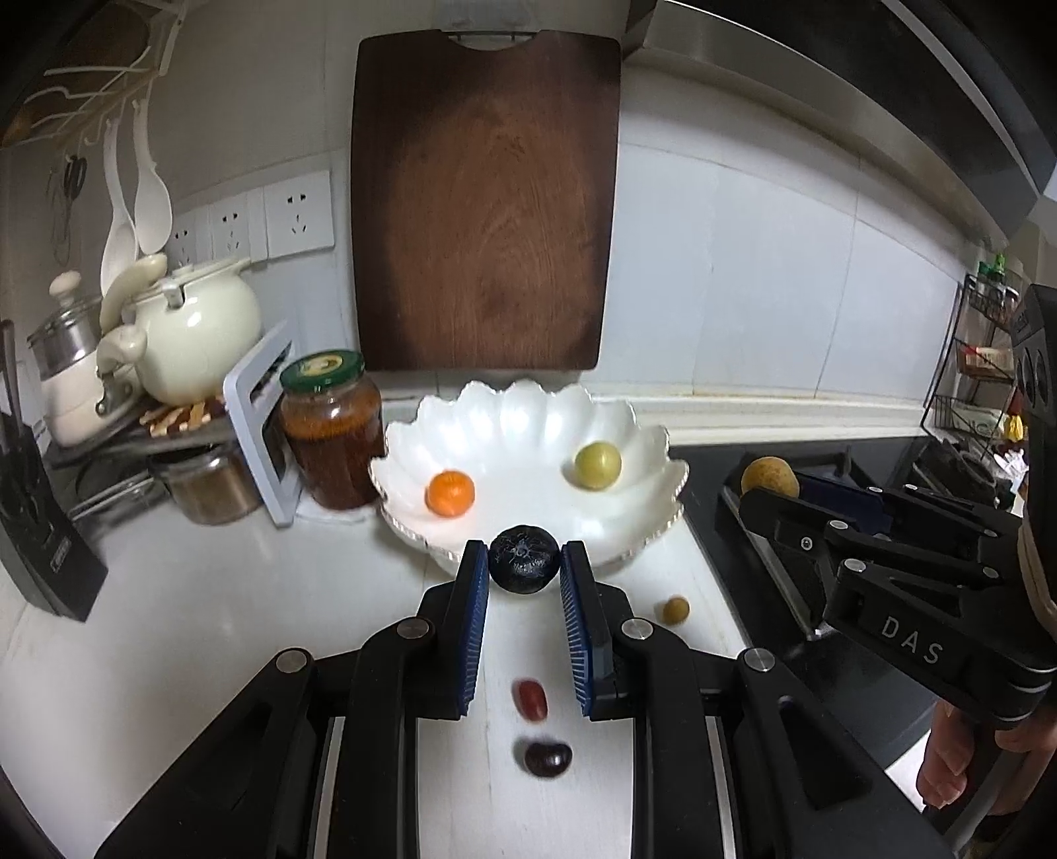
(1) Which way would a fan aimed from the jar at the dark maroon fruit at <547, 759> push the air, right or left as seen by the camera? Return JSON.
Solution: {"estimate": "right"}
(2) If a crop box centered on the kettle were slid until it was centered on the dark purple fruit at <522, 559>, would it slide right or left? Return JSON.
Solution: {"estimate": "right"}
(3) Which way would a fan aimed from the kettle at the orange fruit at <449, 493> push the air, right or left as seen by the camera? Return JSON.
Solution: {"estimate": "right"}
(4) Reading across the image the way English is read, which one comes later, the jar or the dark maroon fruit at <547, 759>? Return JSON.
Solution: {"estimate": "the dark maroon fruit"}
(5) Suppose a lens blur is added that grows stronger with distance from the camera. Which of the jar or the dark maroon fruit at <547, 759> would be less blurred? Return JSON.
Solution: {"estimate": "the dark maroon fruit"}
